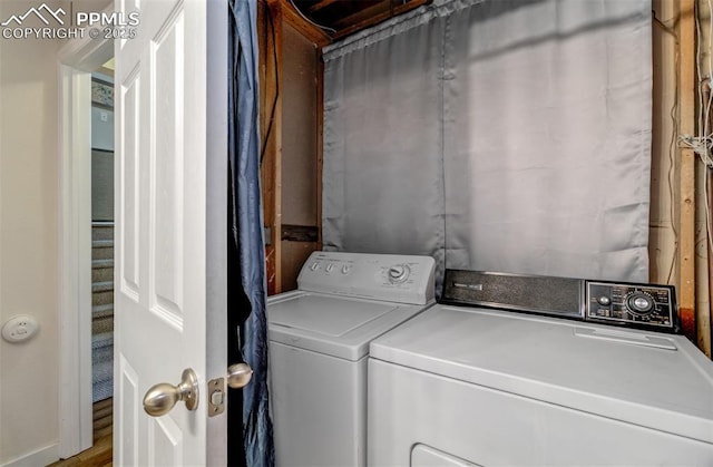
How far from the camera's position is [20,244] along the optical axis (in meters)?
1.62

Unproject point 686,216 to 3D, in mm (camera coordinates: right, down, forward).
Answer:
(1164, -59, 1131)

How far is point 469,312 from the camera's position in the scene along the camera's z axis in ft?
4.31

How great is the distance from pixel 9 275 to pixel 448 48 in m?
2.45

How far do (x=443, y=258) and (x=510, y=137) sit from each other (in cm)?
64

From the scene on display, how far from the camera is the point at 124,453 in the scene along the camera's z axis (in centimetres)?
99

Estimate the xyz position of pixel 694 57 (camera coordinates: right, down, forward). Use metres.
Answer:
(1.20, -0.62, 1.14)

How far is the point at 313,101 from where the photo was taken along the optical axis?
2.05m

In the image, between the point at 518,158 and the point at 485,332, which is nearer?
the point at 485,332

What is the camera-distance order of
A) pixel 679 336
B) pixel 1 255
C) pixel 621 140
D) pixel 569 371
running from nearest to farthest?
pixel 569 371 < pixel 679 336 < pixel 621 140 < pixel 1 255

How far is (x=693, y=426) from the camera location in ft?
1.93

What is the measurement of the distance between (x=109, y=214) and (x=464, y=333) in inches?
106

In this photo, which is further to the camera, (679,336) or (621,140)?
(621,140)

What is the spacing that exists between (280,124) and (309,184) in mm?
414

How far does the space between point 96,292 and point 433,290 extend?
2.47 meters

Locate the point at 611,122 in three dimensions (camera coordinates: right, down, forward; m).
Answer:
(1.00, -0.44, 1.26)

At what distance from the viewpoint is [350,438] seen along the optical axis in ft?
3.08

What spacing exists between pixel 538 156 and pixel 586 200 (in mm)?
263

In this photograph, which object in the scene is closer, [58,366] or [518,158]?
[518,158]

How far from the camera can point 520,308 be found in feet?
4.22

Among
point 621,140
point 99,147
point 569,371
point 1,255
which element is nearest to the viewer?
point 569,371

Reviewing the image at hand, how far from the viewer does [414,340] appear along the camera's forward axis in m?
0.97

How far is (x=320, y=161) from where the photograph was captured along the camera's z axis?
6.76 ft
